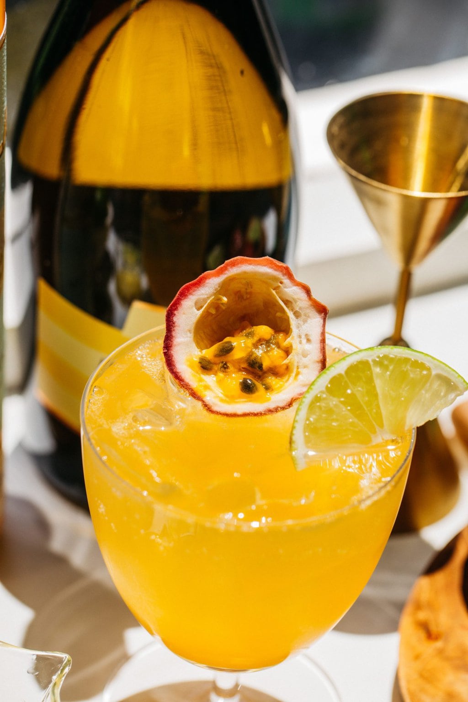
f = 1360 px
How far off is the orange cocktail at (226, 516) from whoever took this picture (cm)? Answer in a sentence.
I'd say 35.6 centimeters.
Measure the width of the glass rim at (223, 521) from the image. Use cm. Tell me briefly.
Around 8.0 centimeters, I'd say.
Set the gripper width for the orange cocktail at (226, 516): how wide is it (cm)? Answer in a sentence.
My estimate is 9.0 centimeters.
